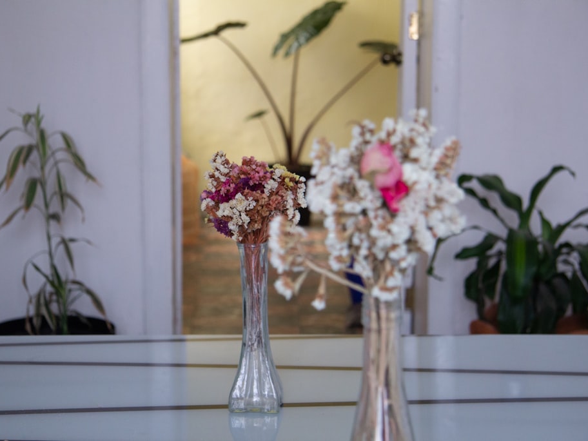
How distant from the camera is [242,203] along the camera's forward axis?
1.12 m

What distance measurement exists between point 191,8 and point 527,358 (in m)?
5.90

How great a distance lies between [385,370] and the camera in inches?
32.2

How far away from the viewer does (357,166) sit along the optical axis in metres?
0.80

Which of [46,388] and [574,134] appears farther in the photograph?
[574,134]

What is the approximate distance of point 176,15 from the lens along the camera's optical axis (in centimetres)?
313

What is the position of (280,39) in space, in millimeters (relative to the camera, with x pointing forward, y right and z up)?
(6093, -108, 1481)

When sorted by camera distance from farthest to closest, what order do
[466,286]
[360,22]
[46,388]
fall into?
[360,22] → [466,286] → [46,388]

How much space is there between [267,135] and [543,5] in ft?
13.6

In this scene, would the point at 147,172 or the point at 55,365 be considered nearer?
the point at 55,365

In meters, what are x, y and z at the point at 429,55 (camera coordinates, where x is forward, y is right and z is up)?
(3.17, 0.58, 0.70)

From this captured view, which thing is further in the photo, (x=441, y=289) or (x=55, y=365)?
(x=441, y=289)

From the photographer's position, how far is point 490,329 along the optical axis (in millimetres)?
2732

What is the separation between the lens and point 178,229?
325 centimetres

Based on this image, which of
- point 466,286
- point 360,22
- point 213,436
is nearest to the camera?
point 213,436

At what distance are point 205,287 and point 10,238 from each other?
2.04 meters

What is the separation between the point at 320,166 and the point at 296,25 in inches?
217

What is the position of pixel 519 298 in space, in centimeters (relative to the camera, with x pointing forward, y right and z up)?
(269, 81, -28)

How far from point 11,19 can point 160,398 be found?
7.32 ft

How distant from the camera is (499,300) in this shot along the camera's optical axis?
277 cm

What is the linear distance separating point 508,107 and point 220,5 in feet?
13.9

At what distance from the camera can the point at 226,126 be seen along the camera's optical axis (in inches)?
278

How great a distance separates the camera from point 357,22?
692cm
